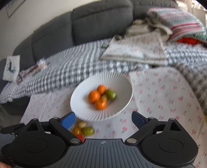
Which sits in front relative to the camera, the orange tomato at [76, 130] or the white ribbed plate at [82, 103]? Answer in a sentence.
In the depth comparison of the orange tomato at [76, 130] and the white ribbed plate at [82, 103], the closer one is the orange tomato.

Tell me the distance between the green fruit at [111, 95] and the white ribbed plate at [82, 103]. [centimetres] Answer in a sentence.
A straight line from the green fruit at [111, 95] to the white ribbed plate at [82, 103] would be 11cm long.

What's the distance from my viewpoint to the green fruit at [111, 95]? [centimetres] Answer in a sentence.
In this image, the depth of the green fruit at [111, 95] is roughly 30cm.

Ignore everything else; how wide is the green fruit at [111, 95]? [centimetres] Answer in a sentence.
The green fruit at [111, 95] measures 4cm across.

